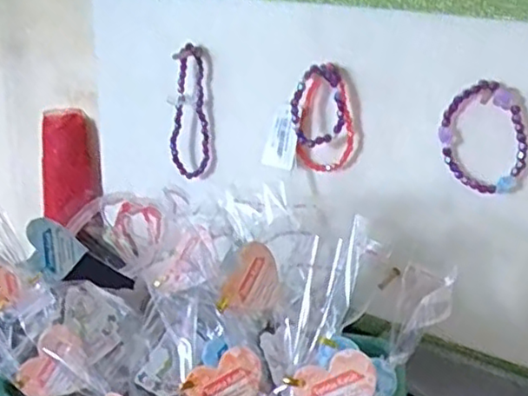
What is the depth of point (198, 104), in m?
0.612
